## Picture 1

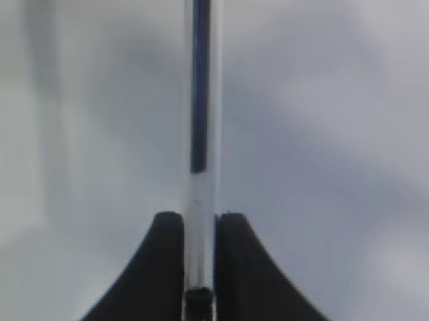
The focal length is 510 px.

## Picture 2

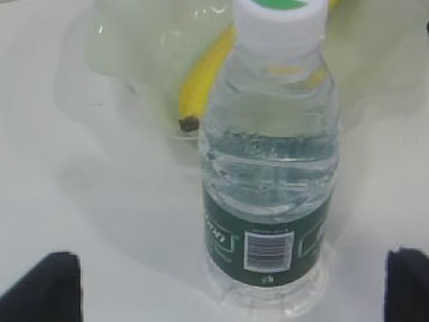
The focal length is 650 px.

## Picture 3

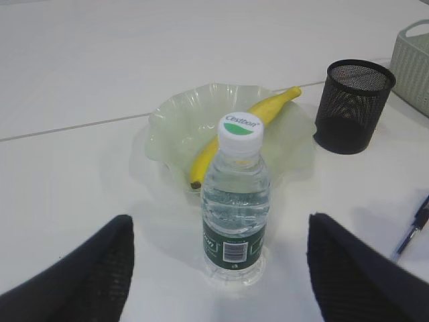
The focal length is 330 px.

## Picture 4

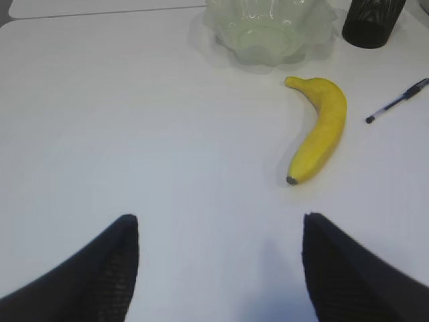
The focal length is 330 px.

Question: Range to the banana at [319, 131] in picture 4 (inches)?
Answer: 16.2 inches

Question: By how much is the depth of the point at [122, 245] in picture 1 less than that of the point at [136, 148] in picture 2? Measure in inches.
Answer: 7.3 inches

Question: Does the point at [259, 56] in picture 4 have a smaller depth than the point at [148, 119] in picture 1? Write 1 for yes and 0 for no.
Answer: 0

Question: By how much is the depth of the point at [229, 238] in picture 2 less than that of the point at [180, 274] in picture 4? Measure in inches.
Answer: 2.2 inches

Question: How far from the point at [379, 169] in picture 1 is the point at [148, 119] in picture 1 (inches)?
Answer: 4.0 inches

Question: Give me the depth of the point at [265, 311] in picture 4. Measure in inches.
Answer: 12.6 inches

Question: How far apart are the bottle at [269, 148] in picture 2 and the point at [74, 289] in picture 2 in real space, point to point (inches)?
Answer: 5.5 inches

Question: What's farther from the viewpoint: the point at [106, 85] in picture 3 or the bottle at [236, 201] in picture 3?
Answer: The point at [106, 85] in picture 3

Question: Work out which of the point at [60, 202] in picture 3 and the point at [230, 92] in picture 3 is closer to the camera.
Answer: The point at [60, 202] in picture 3

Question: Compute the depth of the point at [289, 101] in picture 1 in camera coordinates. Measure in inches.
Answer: 9.0 inches

